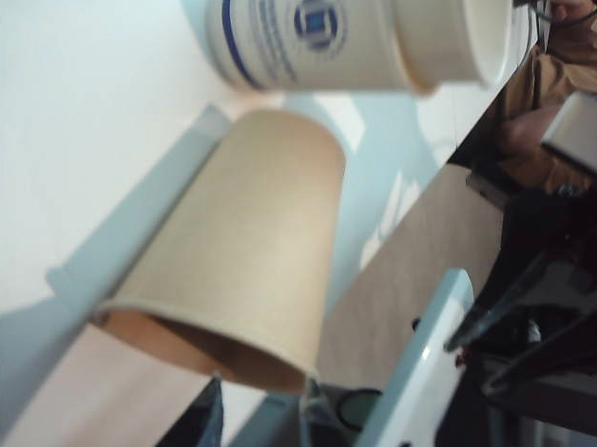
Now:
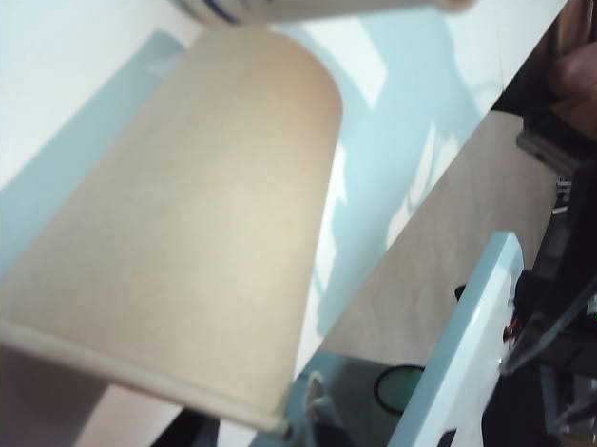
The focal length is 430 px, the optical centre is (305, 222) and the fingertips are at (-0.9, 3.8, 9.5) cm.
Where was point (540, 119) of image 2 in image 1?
[485, 165]
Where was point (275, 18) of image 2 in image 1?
[293, 89]
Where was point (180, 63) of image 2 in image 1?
[230, 135]
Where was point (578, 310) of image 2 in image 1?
[506, 309]
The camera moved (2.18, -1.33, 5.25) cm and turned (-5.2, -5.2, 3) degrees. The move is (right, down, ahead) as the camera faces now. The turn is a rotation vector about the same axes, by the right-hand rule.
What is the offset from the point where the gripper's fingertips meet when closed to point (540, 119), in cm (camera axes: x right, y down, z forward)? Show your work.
Same point in image 1: (485, 165)
Lens distortion: small
With the camera's turn undone = (485, 165) rotated by (5.2, 5.2, -3) degrees = (532, 110)
Disparity in y = 110 - 119 = -9 px, too small to triangulate
Estimated depth ~ 20.6 cm
Right of the camera ~ 11.1 cm
Down from the camera ~ -4.9 cm
From the fingertips = (right, down, depth) - fingertips = (11.1, -4.9, 20.6) - (-0.9, 3.8, 9.5) = (12.0, -8.7, 11.1) cm
If I closed now, would that point be between the fingertips? no
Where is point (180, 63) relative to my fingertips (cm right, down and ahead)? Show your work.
Same point in image 1: (230, 135)
Lens distortion: small
With the camera's turn undone = (230, 135) rotated by (5.2, 5.2, -3) degrees = (263, 98)
Disparity in x = 263 - 180 = 83 px
Pixels from centre = 263 - 305 = -42 px
Depth = (focal length * move right - pixels from centre * move ahead) / disparity = (430 * 2.18 - (-42) * 5.25) / 83 = (937.4 - (-220.5)) / 83 = 1157.9 / 83 = 14.0 cm
Right of the camera = (x - centre x) * depth / focal length = (180 - 305) * 14.0 / 430 = -4.1 cm
Down from the camera = (y - centre y) * depth / focal length = (63 - 222) * 14.0 / 430 = -5.2 cm
From the fingertips = (right, down, depth) - fingertips = (-4.1, -5.2, 14.0) - (-0.9, 3.8, 9.5) = (-3.2, -9.0, 4.5) cm
If I closed now, would that point be between the fingertips? no
